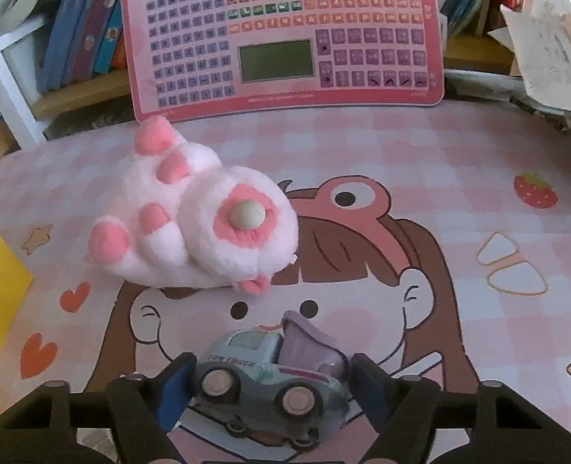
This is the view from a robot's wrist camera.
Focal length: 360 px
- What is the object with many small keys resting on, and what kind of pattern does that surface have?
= On a pink surface with cartoon prints
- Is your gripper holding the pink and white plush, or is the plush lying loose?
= The plush is lying loose on the printed surface, outside the gripper.
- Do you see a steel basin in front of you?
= No, there is no steel basin in view.
- Judging from the image, how far is the pink keyboard toy at <284, 31> from the spot at <270, 387>, in cm? Roughly is fine. Leave out the unit.
= 32
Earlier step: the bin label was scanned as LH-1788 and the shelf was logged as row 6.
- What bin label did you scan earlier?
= The bin label scanned earlier was LH-1788.
